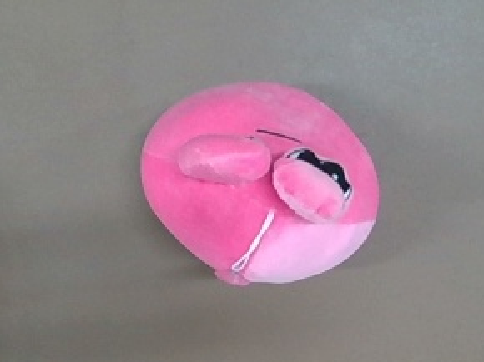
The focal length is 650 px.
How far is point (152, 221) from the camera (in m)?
0.594
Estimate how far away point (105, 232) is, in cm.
59.7
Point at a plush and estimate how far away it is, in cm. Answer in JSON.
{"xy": [259, 179], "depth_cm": 43.8}
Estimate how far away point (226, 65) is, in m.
0.563
